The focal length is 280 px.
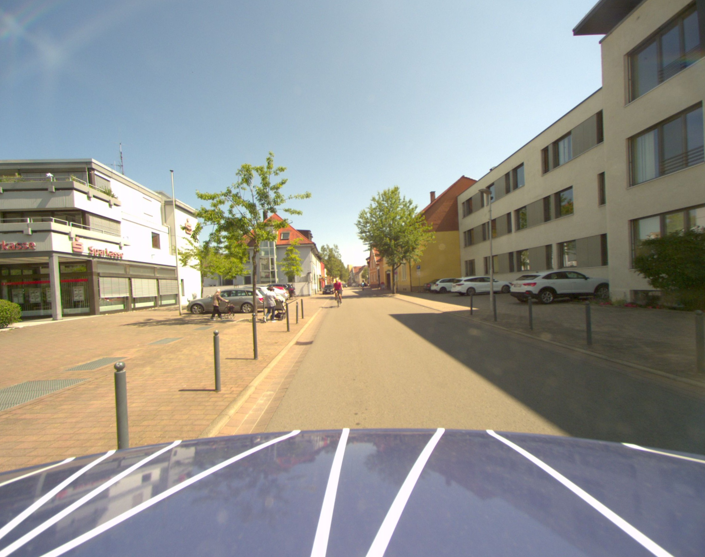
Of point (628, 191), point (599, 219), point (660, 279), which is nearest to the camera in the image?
point (660, 279)

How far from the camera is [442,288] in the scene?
2697 centimetres

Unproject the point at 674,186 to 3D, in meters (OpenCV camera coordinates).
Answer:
(11.03, -3.15, 10.02)

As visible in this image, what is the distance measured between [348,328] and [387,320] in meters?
2.08

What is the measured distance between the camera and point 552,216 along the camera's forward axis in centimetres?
1911

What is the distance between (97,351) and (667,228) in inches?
759

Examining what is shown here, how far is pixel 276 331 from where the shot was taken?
33.8ft

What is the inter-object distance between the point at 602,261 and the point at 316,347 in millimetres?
16836

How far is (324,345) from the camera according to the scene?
311 inches

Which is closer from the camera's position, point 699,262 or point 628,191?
point 699,262

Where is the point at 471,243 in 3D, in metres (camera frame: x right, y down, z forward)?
(13.02, -3.79, 31.32)

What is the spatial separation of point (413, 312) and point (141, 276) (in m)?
19.2

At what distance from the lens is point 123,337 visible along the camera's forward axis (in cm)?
982

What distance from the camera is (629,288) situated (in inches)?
455

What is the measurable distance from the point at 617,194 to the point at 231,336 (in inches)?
639

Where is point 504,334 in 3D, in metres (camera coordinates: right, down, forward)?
(4.33, 1.62, 8.07)

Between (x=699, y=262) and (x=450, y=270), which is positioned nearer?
(x=699, y=262)

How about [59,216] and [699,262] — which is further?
[59,216]

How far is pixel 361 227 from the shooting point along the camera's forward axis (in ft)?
106

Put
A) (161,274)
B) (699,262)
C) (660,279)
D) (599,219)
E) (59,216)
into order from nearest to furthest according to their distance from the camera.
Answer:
(699,262) < (660,279) < (599,219) < (59,216) < (161,274)

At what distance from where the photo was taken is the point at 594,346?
6267 millimetres

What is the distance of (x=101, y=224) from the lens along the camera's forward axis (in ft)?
57.1

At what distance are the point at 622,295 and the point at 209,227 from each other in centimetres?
1776
